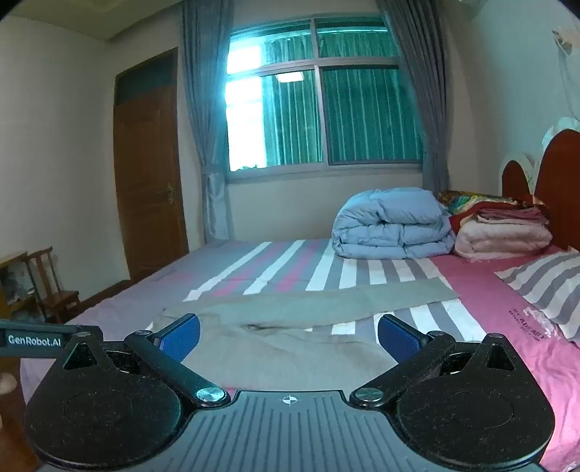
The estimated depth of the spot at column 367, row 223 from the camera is 1.12 m.
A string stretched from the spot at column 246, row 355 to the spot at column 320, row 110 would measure 1.96 m.
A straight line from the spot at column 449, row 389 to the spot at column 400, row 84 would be 2.35 m long.
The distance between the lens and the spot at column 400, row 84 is 1.73 m.
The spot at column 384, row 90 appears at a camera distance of 1.78 m.
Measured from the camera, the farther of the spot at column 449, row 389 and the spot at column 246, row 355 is the spot at column 246, row 355.
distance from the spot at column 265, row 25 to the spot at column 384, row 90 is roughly 1.21 m
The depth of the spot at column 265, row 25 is 1.75 m.
